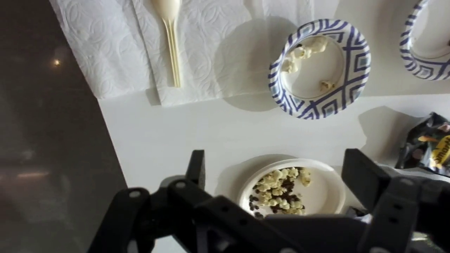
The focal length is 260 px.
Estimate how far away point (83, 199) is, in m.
1.506
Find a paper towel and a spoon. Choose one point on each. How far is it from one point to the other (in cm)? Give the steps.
Paper towel: pixel (99, 21), depth ≈ 36.3 cm
Spoon: pixel (166, 12), depth ≈ 35.5 cm
Gap across the image ≈ 9.7 cm
Depth gap = 36.3 - 35.5 = 0.8 cm
Total distance = √(gap across the image² + depth gap²) = √(9.7² + 0.8²) = 9.7 cm
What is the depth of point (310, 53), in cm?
38.8
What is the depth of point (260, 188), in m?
0.513
